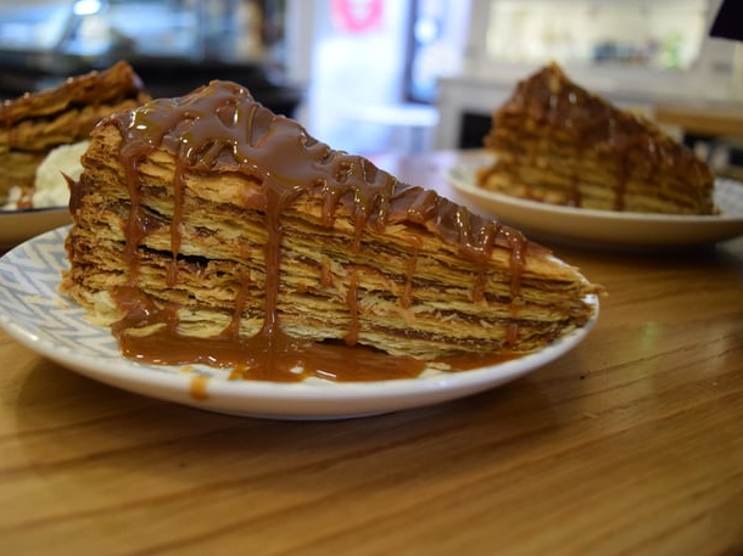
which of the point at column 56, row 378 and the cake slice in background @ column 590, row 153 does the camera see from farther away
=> the cake slice in background @ column 590, row 153
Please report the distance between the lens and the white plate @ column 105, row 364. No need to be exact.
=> 274 mm
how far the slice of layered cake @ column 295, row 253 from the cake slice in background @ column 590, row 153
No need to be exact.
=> 238 mm
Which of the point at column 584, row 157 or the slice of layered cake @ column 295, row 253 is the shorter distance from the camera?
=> the slice of layered cake @ column 295, row 253
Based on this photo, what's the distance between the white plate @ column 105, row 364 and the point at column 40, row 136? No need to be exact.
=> 207 mm
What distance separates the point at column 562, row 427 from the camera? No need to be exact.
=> 305 mm
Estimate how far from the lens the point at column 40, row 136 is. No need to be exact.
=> 456 mm
